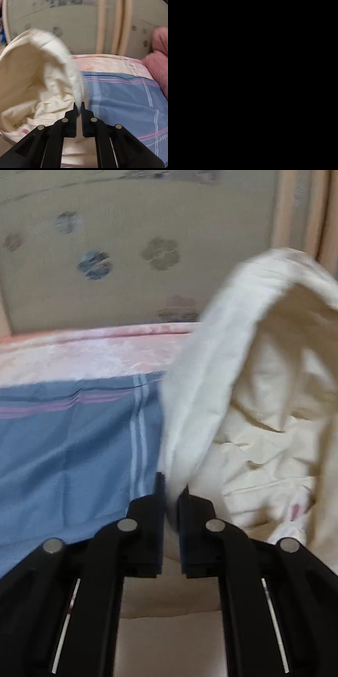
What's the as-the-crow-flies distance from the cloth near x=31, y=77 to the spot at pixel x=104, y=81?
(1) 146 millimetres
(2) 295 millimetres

2

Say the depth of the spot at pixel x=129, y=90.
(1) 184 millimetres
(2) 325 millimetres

2

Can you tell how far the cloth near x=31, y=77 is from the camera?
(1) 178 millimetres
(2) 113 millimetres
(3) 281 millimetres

1

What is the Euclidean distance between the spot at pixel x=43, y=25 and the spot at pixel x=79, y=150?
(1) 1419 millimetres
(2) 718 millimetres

2

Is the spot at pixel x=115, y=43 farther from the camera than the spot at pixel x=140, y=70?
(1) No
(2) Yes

2

